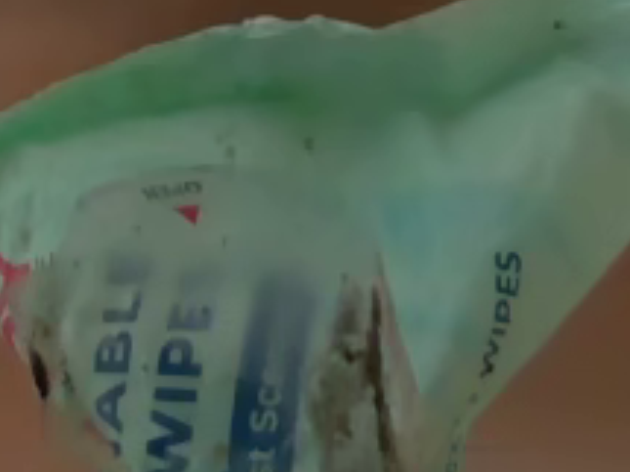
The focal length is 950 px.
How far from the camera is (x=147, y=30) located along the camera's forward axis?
0.808 ft

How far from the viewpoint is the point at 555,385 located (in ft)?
0.75

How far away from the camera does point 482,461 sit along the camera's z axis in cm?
23.0

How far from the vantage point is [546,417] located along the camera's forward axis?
229mm

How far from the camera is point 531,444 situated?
0.23 m
